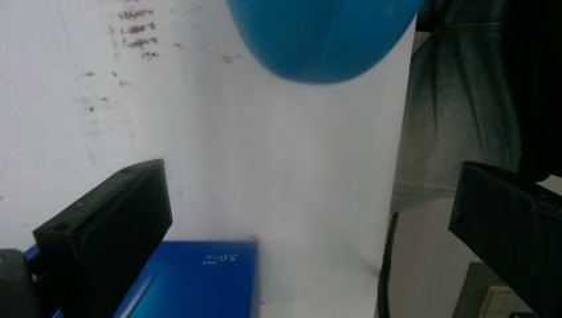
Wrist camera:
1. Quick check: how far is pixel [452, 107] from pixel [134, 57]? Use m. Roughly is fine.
0.39
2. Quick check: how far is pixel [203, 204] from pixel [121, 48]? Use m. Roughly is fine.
0.16
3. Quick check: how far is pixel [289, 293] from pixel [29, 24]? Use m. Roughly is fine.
0.37
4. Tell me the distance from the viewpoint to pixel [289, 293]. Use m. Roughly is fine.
0.34
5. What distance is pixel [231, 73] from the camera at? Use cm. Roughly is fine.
26
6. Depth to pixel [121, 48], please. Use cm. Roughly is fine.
25
